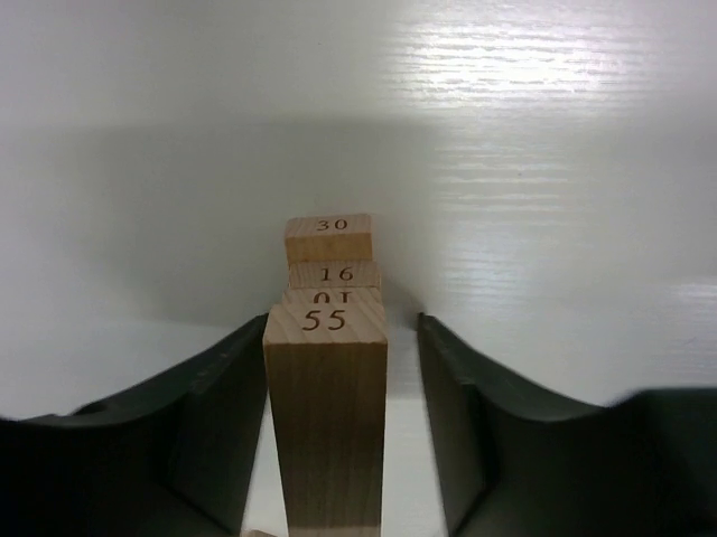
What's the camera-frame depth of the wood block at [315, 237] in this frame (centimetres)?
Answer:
12.0 centimetres
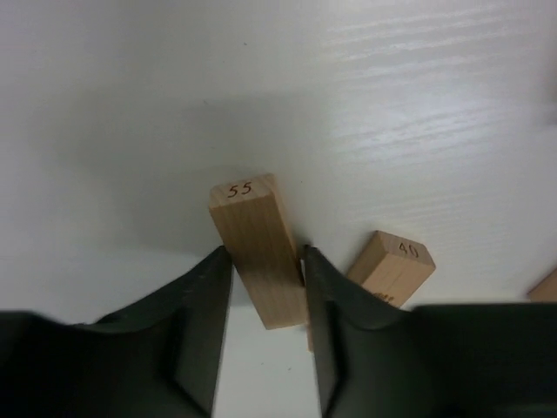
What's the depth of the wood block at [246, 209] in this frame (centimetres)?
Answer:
12.0 centimetres
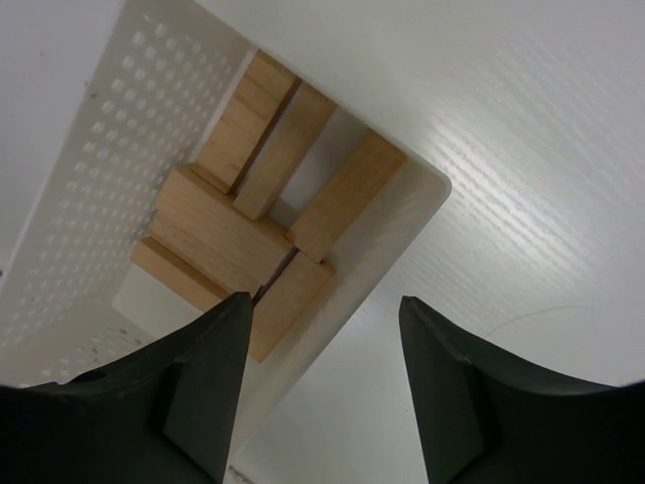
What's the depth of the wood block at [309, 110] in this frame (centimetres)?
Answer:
20.2 centimetres
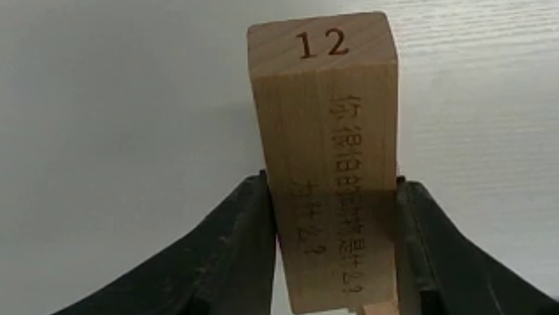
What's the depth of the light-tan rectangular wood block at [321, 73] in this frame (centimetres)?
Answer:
11.6 centimetres
